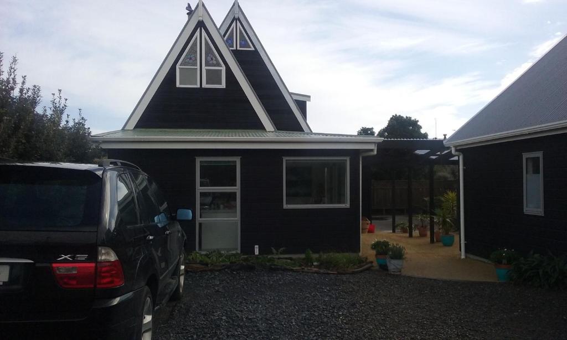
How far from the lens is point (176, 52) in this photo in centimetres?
1206

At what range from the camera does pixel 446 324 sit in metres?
6.04

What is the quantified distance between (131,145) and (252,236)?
318 centimetres

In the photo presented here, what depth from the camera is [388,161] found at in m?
13.9

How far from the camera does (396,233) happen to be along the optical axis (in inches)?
649

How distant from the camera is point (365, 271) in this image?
31.7 feet

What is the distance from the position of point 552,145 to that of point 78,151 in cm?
842

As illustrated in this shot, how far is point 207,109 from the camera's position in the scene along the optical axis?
39.9 ft

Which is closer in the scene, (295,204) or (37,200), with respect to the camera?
(37,200)

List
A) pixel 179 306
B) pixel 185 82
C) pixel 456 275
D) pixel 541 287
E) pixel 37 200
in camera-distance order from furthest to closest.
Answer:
pixel 185 82
pixel 456 275
pixel 541 287
pixel 179 306
pixel 37 200

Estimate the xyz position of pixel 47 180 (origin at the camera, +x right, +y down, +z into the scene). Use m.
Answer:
(-1.79, 0.08, 3.64)

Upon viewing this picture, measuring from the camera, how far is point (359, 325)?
5.94 metres

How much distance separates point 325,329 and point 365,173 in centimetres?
1207

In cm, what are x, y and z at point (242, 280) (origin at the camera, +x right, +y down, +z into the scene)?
(-72, 194, 841)

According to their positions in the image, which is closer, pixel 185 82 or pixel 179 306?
pixel 179 306

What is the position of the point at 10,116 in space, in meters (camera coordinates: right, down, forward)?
(-3.53, -0.69, 6.20)

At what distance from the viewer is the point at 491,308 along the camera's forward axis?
6.88 metres

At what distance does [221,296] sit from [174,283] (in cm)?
141

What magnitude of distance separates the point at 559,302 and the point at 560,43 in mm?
6954

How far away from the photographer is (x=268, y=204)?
10.4 metres

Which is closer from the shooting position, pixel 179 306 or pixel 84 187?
pixel 84 187

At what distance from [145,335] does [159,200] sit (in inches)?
81.9

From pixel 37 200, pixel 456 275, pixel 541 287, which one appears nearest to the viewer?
pixel 37 200
